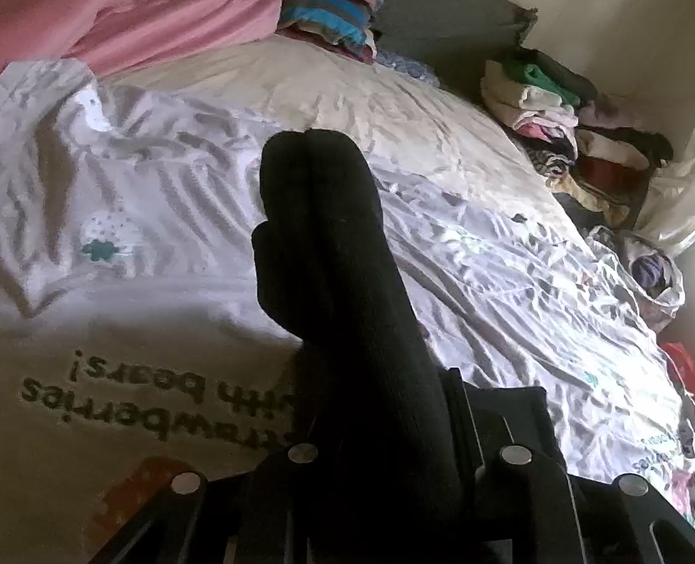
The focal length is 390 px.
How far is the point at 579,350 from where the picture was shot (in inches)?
18.30

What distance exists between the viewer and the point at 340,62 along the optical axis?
1.206 metres

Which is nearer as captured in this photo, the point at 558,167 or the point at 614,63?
the point at 558,167

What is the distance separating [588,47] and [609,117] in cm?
75.0

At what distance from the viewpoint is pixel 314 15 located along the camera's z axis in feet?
3.927

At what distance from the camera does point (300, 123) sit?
682 mm

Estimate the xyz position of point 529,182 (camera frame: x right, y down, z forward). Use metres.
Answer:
(0.516, -0.293, 1.000)

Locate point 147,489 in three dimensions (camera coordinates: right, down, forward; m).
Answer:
(-0.122, 0.118, 0.180)

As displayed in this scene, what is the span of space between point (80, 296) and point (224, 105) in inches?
16.79

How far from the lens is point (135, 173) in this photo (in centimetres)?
35.5

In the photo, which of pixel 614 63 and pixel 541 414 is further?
pixel 614 63

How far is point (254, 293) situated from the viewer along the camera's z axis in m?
0.324

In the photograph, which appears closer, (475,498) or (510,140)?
(475,498)

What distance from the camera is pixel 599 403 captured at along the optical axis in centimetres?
38.8

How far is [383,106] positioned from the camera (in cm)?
99.4

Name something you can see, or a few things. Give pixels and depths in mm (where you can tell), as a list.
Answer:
- black sock [339,278]: 91 mm
- white printed sheet [96,278]: 261 mm
- pink blanket [96,17]

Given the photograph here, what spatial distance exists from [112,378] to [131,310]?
5.6 centimetres

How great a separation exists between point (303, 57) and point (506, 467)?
1274 millimetres
